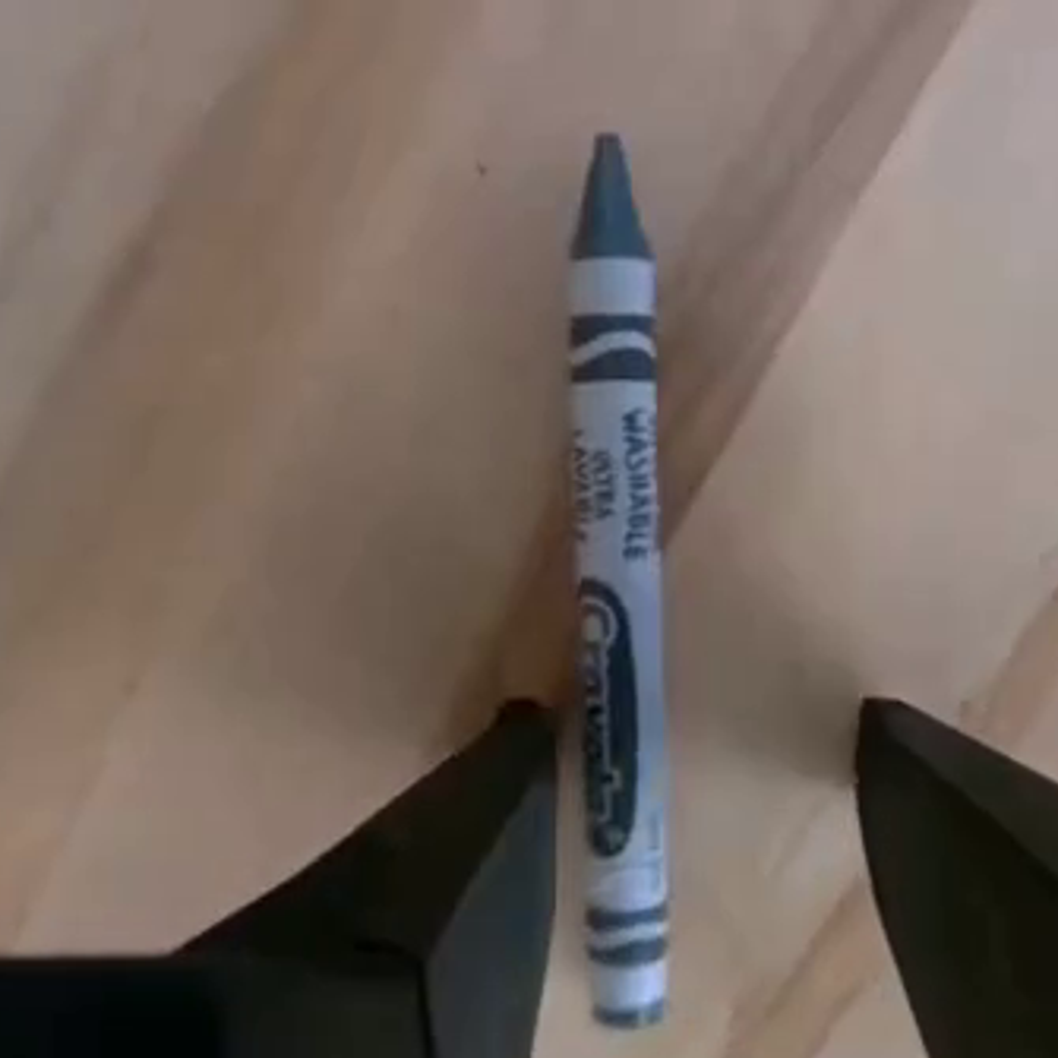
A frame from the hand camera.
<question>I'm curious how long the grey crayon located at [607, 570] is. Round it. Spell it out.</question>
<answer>nine centimetres</answer>
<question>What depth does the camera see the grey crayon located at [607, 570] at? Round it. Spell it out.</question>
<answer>ten centimetres</answer>
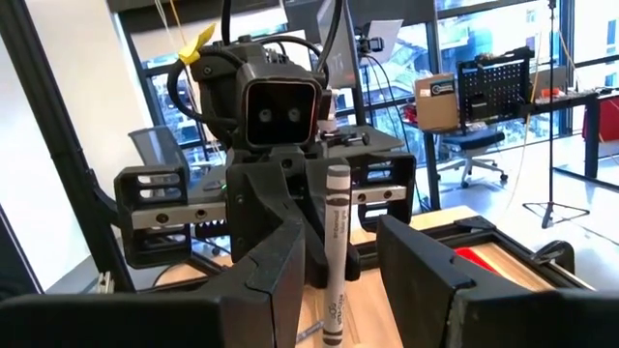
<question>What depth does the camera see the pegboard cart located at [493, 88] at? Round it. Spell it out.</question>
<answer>two hundred four centimetres</answer>
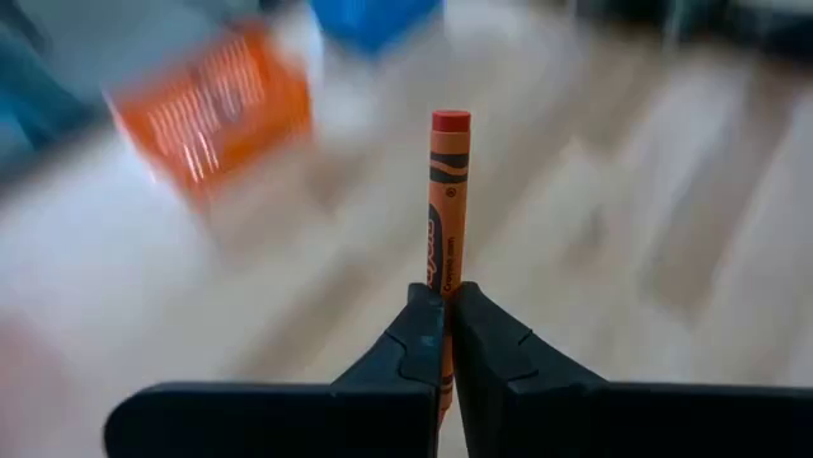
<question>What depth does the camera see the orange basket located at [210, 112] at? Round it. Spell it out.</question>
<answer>forty centimetres</answer>
